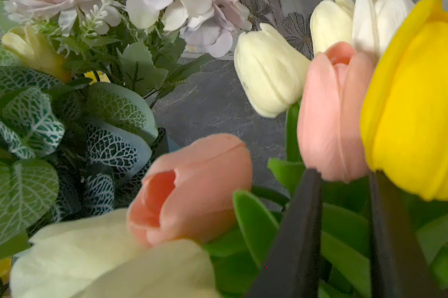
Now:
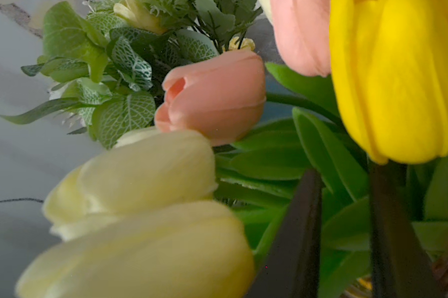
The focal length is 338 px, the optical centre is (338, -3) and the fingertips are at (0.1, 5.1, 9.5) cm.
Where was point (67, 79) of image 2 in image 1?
out of view
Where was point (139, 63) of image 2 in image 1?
[46, 122]
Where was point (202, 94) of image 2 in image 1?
[196, 193]
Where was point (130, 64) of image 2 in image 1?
[31, 123]
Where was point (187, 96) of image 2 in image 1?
[181, 195]
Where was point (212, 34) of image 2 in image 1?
[128, 86]
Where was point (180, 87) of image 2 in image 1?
[171, 183]
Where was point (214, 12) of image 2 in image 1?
[144, 64]
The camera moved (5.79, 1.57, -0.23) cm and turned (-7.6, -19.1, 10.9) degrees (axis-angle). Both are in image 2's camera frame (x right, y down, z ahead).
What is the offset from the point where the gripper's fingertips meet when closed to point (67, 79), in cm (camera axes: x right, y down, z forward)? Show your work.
In image 1: out of view, so can't triangulate
Depth by eye ≈ 23.6 cm
Right of the camera ≈ -19.1 cm
Down from the camera ≈ 5.4 cm
Offset = (right, down, depth) - fingertips = (-19.1, 5.4, 23.6) - (0.1, 5.1, 9.5) = (-19.2, 0.3, 14.1) cm
Would closing now pinch that exact spot? no
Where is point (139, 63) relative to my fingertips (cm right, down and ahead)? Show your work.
In image 1: (46, 122)
Lens distortion: small
Corrected for the turn = (46, 122) rotated by (7.6, 19.1, -10.9) degrees = (228, 88)
Parallax in x = 228 - 139 = 89 px
Pixels from centre = 228 - 338 = -110 px
Depth = (focal length × move right - pixels from centre × move ahead) / parallax = (338 × 5.79 - (-110) × (-0.23)) / 89 = (1957.02 - 25.3) / 89 = 1931.72 / 89 = 21.7 cm
Right of the camera ≈ -12.9 cm
Down from the camera ≈ 4.0 cm
Offset = (right, down, depth) - fingertips = (-12.9, 4.0, 21.7) - (0.1, 5.1, 9.5) = (-13.0, -1.1, 12.2) cm
Would closing now pinch that exact spot? no
